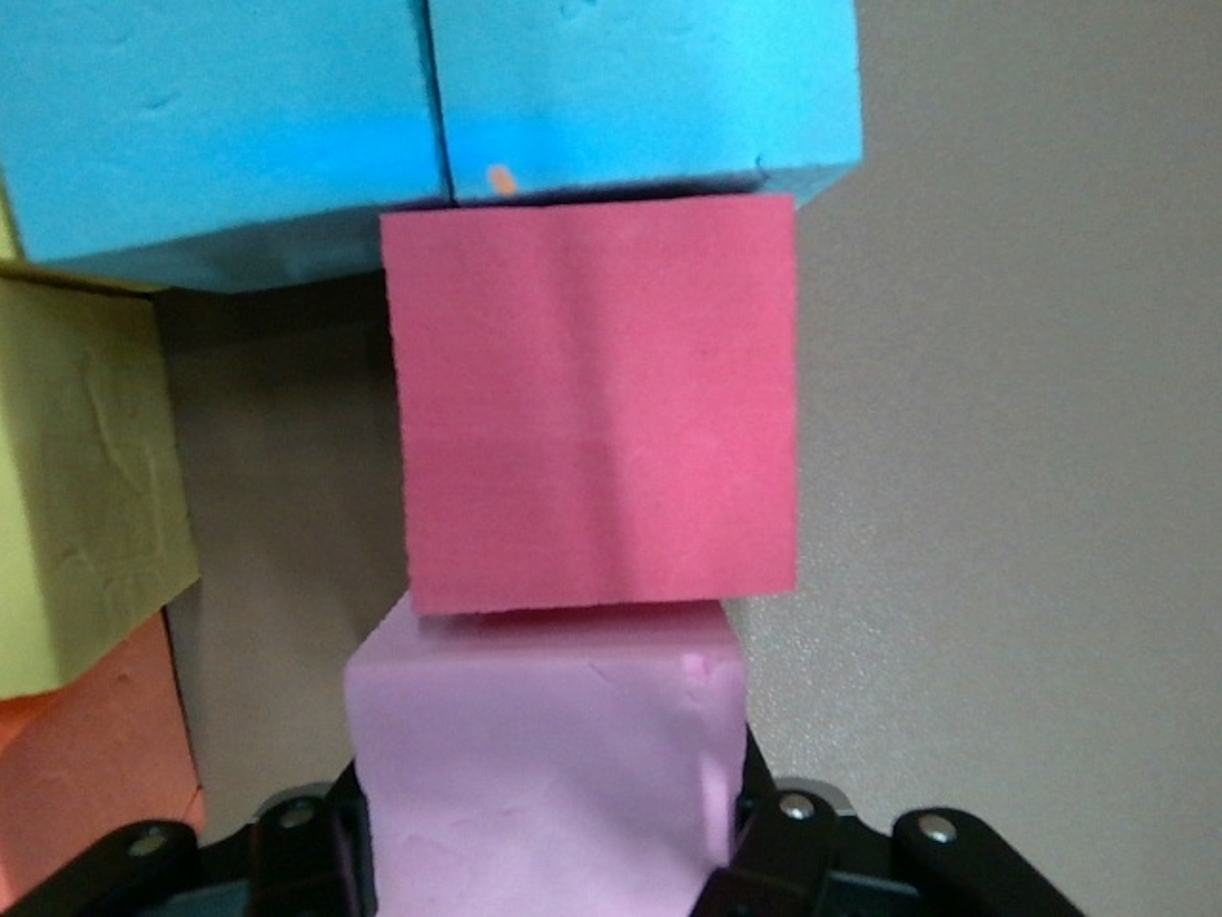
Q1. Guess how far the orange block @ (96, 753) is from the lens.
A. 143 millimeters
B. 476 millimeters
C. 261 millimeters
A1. A. 143 millimeters

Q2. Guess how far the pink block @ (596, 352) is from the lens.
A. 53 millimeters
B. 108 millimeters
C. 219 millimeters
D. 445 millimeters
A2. B. 108 millimeters

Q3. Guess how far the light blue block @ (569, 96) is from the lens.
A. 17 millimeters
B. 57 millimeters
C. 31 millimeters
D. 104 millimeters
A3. D. 104 millimeters

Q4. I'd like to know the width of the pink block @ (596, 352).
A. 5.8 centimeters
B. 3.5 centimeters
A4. A. 5.8 centimeters

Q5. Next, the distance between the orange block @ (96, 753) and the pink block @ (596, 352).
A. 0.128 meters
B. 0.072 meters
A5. A. 0.128 meters

